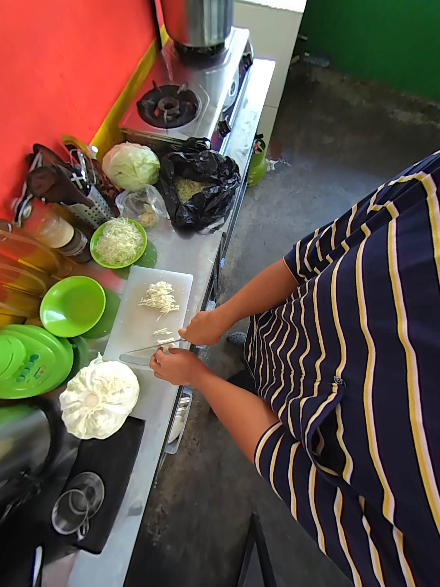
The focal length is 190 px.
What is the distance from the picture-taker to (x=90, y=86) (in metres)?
0.590

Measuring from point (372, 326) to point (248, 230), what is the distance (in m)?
1.449

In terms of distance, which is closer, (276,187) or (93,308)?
(93,308)

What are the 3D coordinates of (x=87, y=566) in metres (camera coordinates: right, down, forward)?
(-0.299, 0.615, 0.435)

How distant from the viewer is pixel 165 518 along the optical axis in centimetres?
105.6

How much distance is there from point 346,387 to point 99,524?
635 millimetres

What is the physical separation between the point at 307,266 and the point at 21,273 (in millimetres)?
678

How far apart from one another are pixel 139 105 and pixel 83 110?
6.95 inches

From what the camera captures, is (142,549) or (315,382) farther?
(142,549)

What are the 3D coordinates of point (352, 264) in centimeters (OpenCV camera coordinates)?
(16.4, -3.6, 23.8)

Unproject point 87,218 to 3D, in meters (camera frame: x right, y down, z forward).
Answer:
(-0.410, -0.232, 0.597)

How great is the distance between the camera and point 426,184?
19.9 cm

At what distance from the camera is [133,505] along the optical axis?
0.471 meters

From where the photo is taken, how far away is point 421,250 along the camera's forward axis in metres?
0.182

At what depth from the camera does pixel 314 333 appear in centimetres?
26.9

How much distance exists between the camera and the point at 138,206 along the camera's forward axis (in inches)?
26.46

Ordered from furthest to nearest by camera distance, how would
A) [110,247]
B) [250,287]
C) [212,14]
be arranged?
[212,14] > [110,247] > [250,287]

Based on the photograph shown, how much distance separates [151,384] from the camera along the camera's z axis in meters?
0.553

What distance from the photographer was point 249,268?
1.464m

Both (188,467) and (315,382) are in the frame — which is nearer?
(315,382)

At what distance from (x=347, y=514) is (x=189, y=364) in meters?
0.349

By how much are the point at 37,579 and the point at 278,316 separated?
2.198 ft

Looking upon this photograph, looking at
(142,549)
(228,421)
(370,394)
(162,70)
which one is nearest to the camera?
(370,394)
